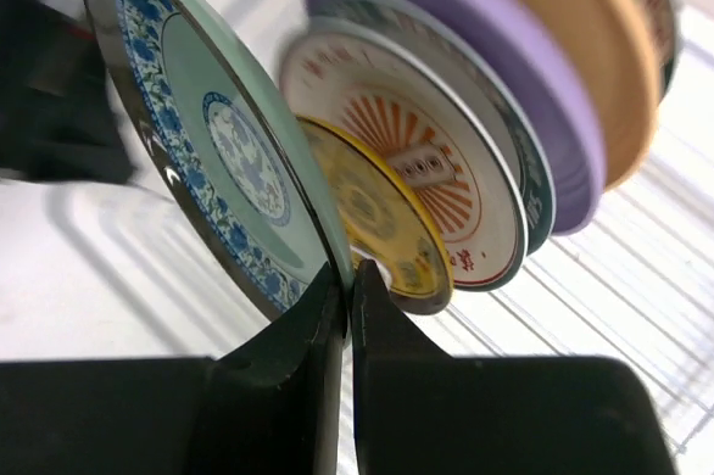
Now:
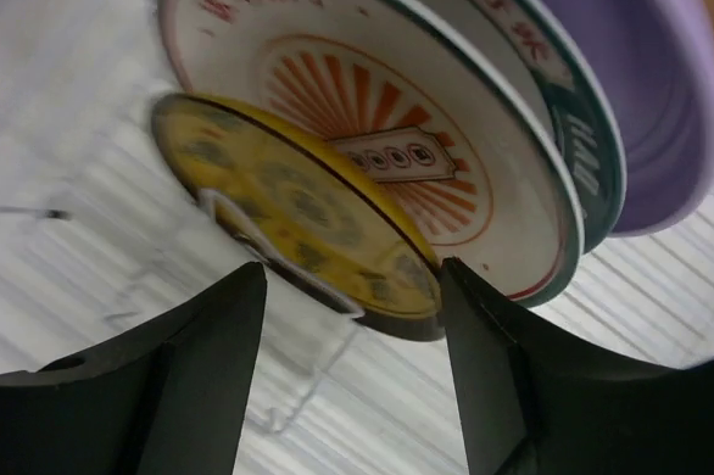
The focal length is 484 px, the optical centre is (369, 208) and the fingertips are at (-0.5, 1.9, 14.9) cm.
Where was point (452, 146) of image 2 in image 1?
[451, 156]
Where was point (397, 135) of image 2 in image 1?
[419, 149]
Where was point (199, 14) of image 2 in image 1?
[306, 71]
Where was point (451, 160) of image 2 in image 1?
[452, 166]
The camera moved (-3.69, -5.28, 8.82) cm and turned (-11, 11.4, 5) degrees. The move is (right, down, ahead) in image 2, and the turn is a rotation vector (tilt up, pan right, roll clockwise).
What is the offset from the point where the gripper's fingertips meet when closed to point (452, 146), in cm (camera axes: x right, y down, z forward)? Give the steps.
Same point in image 1: (451, 156)
Lens distortion: small
Corrected for the turn = (451, 156) rotated by (11, -11.4, -5) degrees = (346, 57)
Shift in x = 346 - 452 = -106 px
Pixels from centre = 346 - 369 = -23 px
Depth = (focal length * move right - pixels from centre * move ahead) / shift = (484 * (-3.69) - (-23) * 8.82) / (-106) = (-1785.96 - (-202.86)) / (-106) = -1583.1 / (-106) = 14.9 cm
Right of the camera = (x - centre x) * depth / focal length = (452 - 369) * 14.9 / 484 = 2.6 cm
Down from the camera = (y - centre y) * depth / focal length = (146 - 208) * 14.9 / 484 = -1.9 cm
Offset = (right, down, depth) - fingertips = (2.6, -1.9, 14.9) - (-0.5, 1.9, 14.9) = (3.1, -3.8, 0.0) cm
Between the fingers? no
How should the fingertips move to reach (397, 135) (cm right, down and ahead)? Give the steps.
Same point in image 1: (419, 149)
Lens distortion: small
Corrected for the turn = (419, 149) rotated by (11, -11.4, -5) degrees = (312, 51)
Shift in x = 312 - 397 = -85 px
Pixels from centre = 312 - 369 = -57 px
Depth = (focal length * move right - pixels from centre * move ahead) / shift = (484 * (-3.69) - (-57) * 8.82) / (-85) = (-1785.96 - (-502.74)) / (-85) = -1283.22 / (-85) = 15.1 cm
Right of the camera = (x - centre x) * depth / focal length = (397 - 369) * 15.1 / 484 = 0.9 cm
Down from the camera = (y - centre y) * depth / focal length = (135 - 208) * 15.1 / 484 = -2.3 cm
Offset = (right, down, depth) - fingertips = (0.9, -2.3, 15.1) - (-0.5, 1.9, 14.9) = (1.4, -4.2, 0.2) cm
Between the fingers? no
